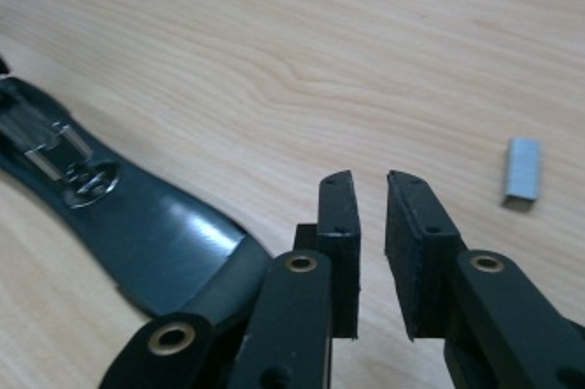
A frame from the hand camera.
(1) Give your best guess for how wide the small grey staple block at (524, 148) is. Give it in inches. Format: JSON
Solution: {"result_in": 0.5}
